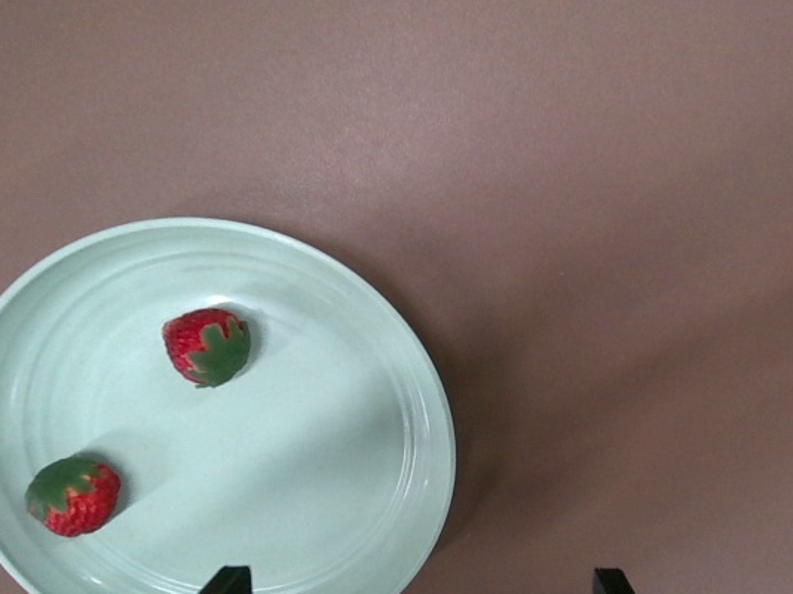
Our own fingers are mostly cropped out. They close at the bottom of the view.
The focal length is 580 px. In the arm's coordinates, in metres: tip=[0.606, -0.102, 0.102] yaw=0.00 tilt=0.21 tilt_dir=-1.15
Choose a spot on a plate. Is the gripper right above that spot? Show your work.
Plate: pixel (305, 471)
Where the gripper would land: (418, 448)
Error right in the image ≈ -0.052 m
Error up in the image ≈ -0.013 m
Image right, in the arm's axes = (cos(yaw), sin(yaw)) = (cos(0.00), sin(0.00)) = (1.000, 0.000)
Image up, in the arm's axes = (-sin(yaw), cos(yaw)) = (0.000, 1.000)
Move = error right · image right + error up · image up = -0.052 · (1.000, 0.000) + (-0.013) · (0.000, 1.000) = (-0.052, -0.013) m
New position = tip + move = (0.606, -0.102) + (-0.052, -0.013) = (0.554, -0.115) m
Length of the move = √((-0.052)² + (-0.013)²) = 0.054 m
Lined up (within 0.02 m)? 0.054 ≥ 0.02, so no
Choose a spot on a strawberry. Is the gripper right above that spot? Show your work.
Strawberry: pixel (207, 340)
Where the gripper would land: (418, 448)
Error right in the image ≈ -0.079 m
Error up in the image ≈ 0.054 m
Image right, in the arm's axes = (cos(yaw), sin(yaw)) = (cos(0.00), sin(0.00)) = (1.000, 0.000)
Image up, in the arm's axes = (-sin(yaw), cos(yaw)) = (0.000, 1.000)
Move = error right · image right + error up · image up = -0.079 · (1.000, 0.000) + 0.054 · (0.000, 1.000) = (-0.079, 0.054) m
New position = tip + move = (0.606, -0.102) + (-0.079, 0.054) = (0.527, -0.048) m
Length of the move = √((-0.079)² + 0.054²) = 0.096 m
Lined up (within 0.02 m)? 0.096 ≥ 0.02, so no
